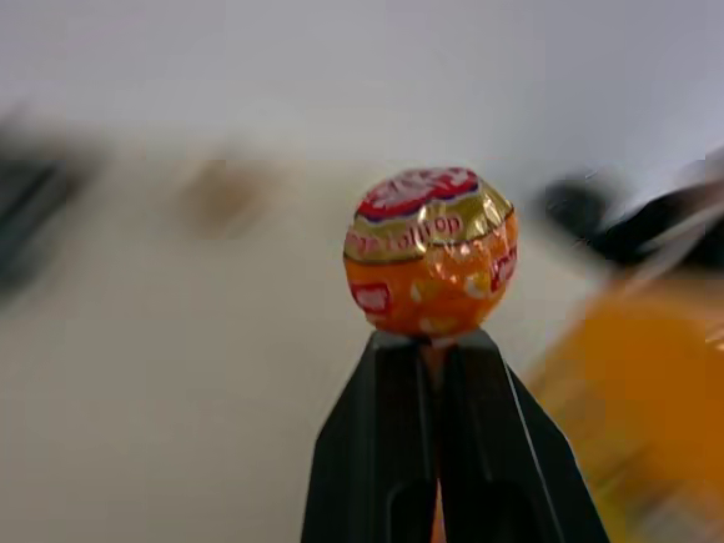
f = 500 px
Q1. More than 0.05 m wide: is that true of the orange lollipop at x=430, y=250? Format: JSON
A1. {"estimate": false}

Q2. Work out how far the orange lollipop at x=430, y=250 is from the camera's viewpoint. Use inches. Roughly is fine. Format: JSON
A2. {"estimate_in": 3}

